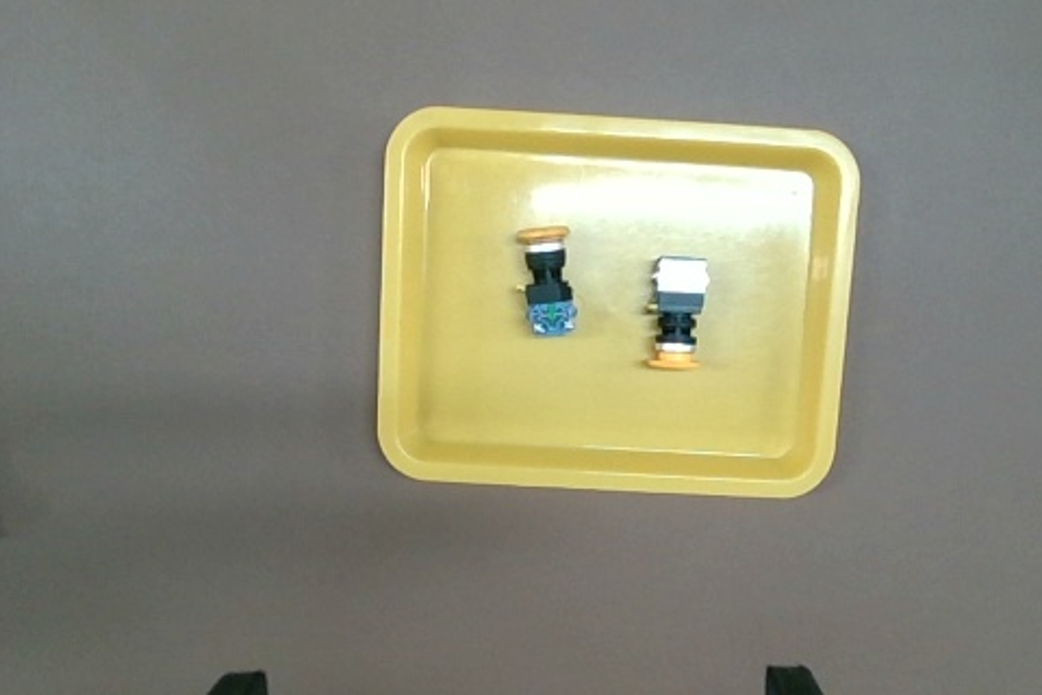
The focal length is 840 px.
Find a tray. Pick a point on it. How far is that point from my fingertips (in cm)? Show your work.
Where the fingertips would meet: at (518, 683), depth ≈ 16.4 cm
Tray: at (602, 472), depth ≈ 61.5 cm
Ahead = object depth − fingertip depth = 61.5 − 16.4 = 45.1 cm
Right of the fingertips ≈ 3.2 cm
Down from the fingertips ≈ 1.0 cm
Total distance = √(ahead² + right² + down²) = √(45.1² + 3.2² + 1.0²) = 45.2 cm
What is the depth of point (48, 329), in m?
0.624
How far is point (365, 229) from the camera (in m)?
0.617
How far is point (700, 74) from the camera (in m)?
0.605
